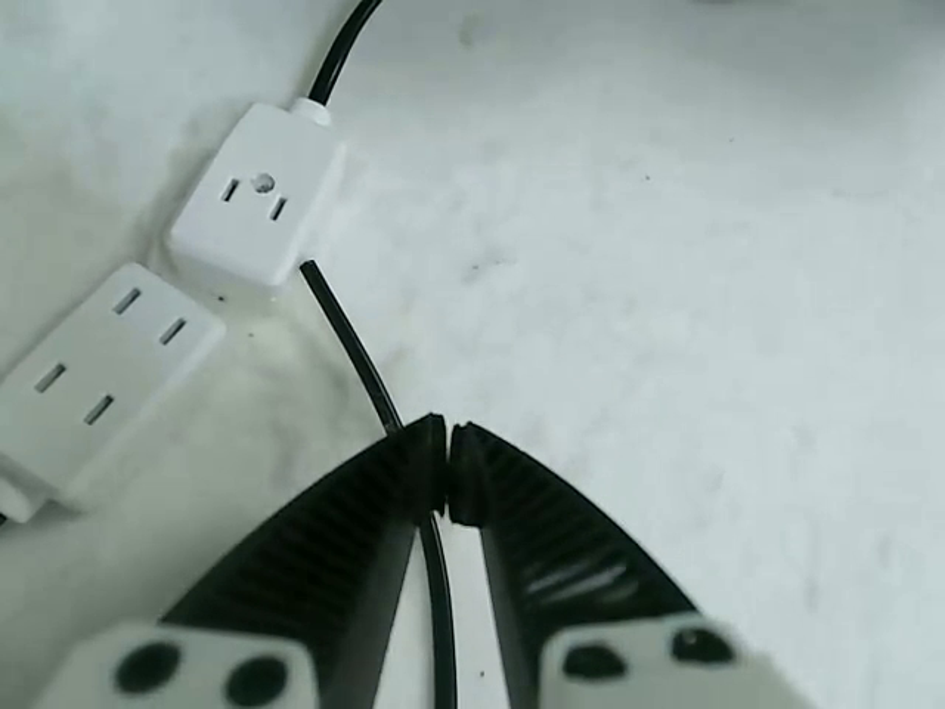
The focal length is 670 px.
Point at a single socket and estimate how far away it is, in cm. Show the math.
Position in the image: (257, 201)
Endpoints: (214, 158), (316, 221)
Span in pixels = √((316 - 214)² + (221 - 158)²) = 120 px
Real span ≈ 3.1 cm
Depth = focal length · real span / span in pixels = 670 · 3.1 / 120 = 17.3 cm
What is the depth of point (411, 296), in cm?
19.1
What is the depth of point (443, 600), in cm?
15.9
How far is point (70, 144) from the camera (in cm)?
18.9
